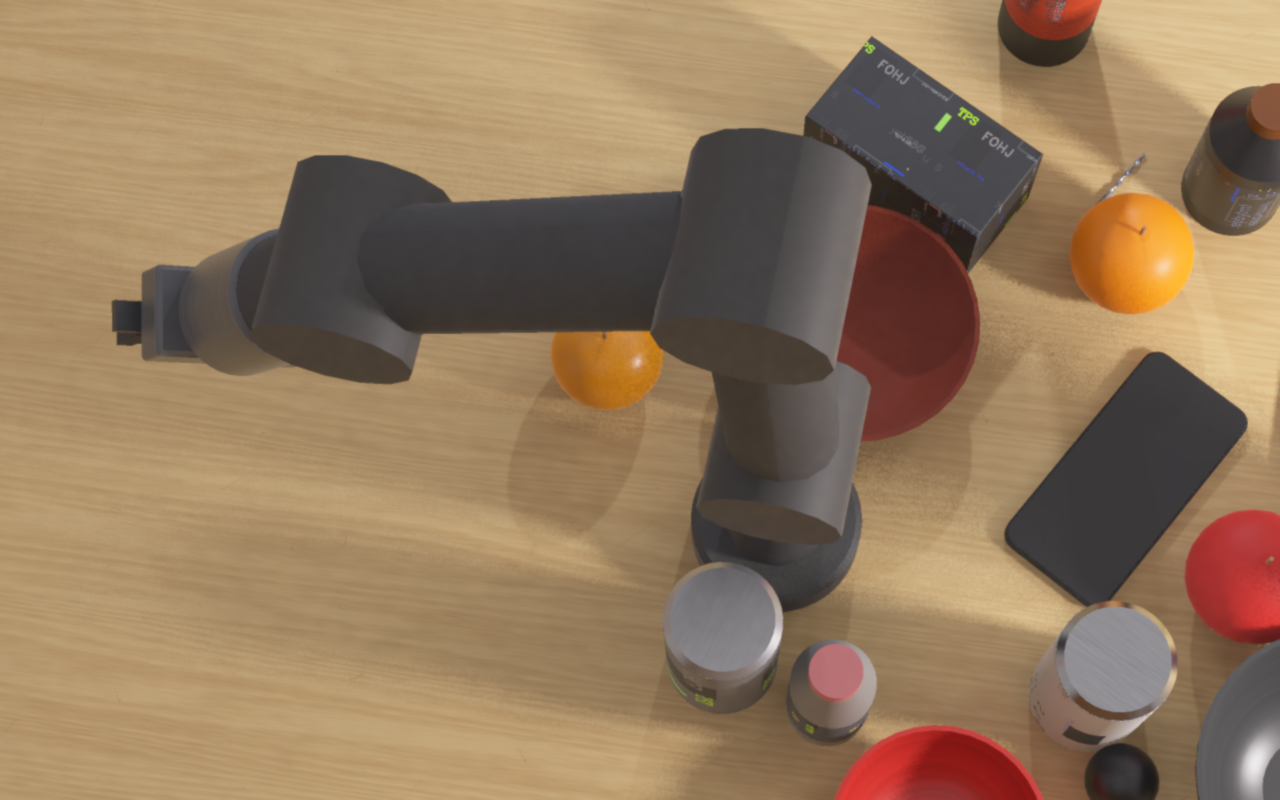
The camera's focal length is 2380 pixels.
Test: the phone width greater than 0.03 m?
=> Yes.
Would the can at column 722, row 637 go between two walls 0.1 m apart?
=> Yes.
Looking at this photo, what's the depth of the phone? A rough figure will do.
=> 1.4 m.
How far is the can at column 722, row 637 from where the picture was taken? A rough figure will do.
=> 1.3 m.
